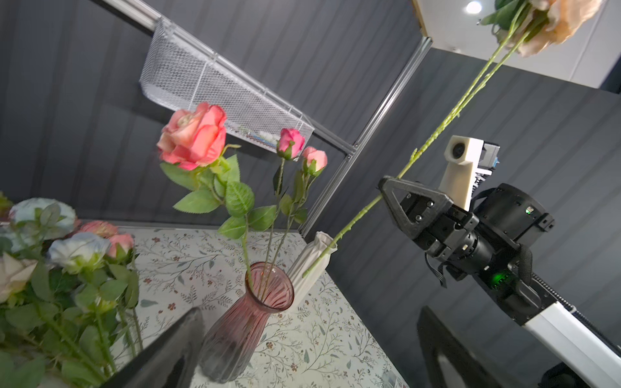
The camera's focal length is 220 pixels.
1. Which of the pink vase or the tall coral rose seen at [190, 144] could the wrist camera touch with a shorter straight move?
1. the pink vase 2. the tall coral rose
2
2. Sweeping upward from the bottom border of the picture, would the tall coral rose seen at [190, 144] be reached after the pink vase?
1. no 2. yes
2
